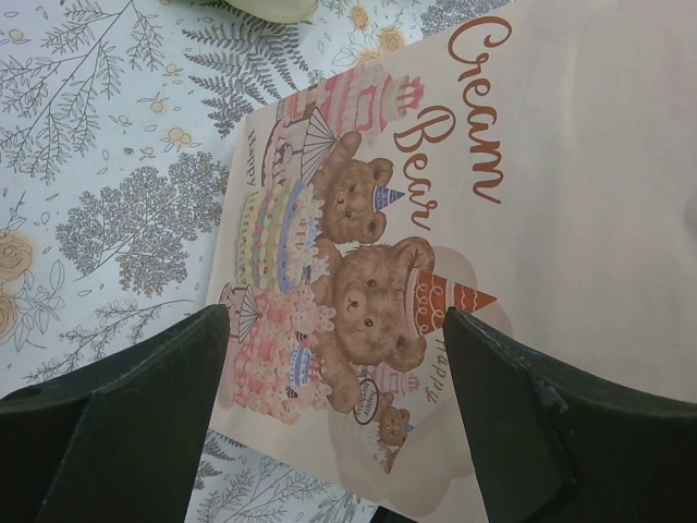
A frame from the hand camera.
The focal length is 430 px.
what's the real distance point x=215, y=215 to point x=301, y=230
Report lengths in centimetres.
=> ~12.4 cm
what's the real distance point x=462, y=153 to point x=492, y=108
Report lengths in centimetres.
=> ~2.0 cm
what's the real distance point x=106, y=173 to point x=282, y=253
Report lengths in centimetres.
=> ~15.9 cm
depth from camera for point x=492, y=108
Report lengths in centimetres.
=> ~17.0 cm
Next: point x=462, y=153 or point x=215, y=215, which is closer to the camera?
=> Point x=462, y=153
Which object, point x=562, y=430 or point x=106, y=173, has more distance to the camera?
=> Point x=106, y=173
